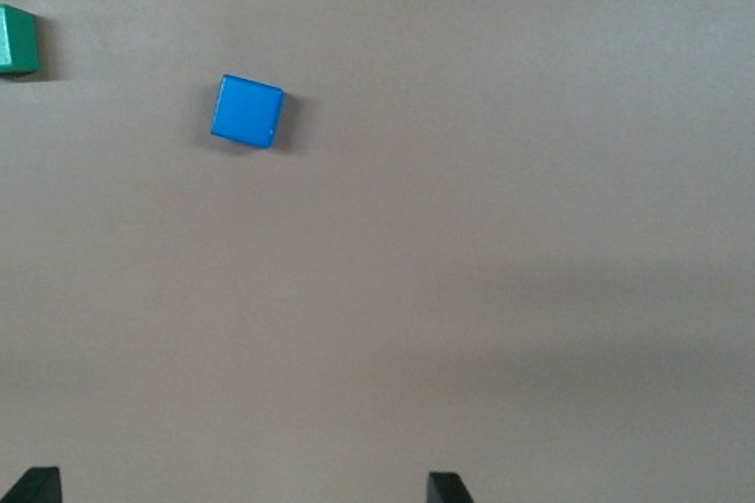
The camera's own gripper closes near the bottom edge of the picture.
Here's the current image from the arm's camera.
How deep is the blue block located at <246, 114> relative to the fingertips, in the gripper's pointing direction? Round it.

Roughly 34 centimetres.

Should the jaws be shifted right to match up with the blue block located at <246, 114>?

No.

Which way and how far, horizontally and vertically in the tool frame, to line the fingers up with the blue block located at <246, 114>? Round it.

2 centimetres to the left, then 14 centimetres up.

